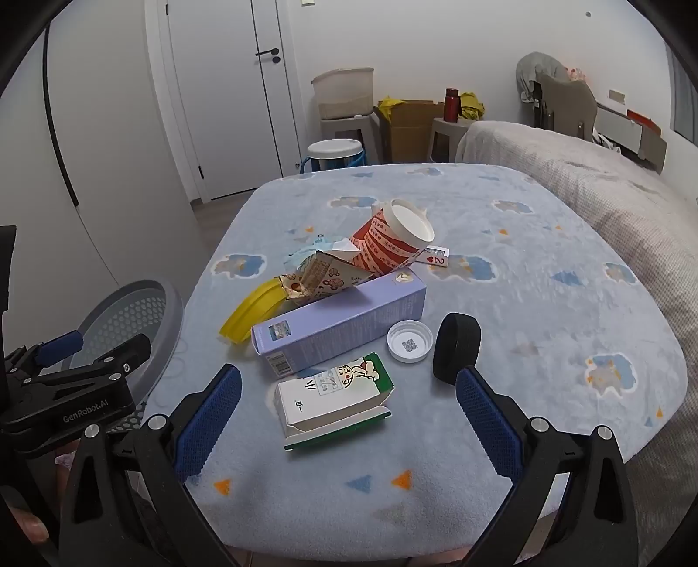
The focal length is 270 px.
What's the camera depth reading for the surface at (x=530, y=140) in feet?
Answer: Depth: 1.9 ft.
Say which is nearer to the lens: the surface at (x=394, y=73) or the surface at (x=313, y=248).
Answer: The surface at (x=313, y=248), I think.
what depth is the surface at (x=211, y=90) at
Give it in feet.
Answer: Depth: 4.1 ft.
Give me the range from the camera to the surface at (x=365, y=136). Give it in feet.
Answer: 4.4 ft.
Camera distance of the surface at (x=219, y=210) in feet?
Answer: Its depth is about 5.5 ft.
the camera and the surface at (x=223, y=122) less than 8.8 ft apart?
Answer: Yes.
